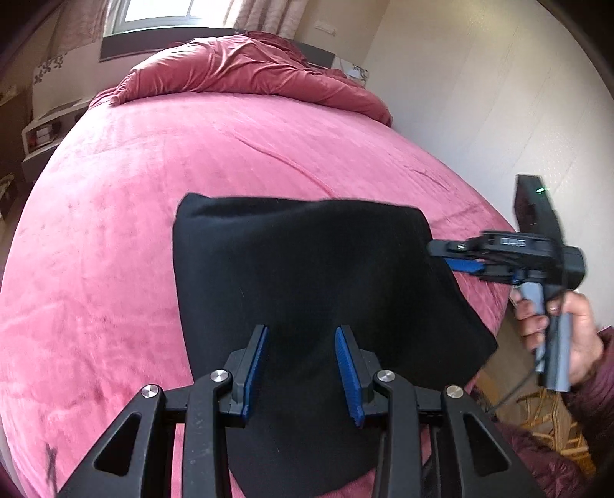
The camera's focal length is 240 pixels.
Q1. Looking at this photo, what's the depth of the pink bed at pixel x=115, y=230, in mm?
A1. 218 millimetres.

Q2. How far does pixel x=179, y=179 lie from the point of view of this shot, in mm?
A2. 303 millimetres.

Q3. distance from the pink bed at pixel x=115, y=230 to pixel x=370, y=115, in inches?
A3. 58.1 inches.

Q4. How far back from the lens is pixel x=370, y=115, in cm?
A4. 119.4 centimetres.

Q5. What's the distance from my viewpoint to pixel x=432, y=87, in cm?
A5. 130.4 centimetres.

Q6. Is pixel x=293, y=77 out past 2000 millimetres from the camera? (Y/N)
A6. N.

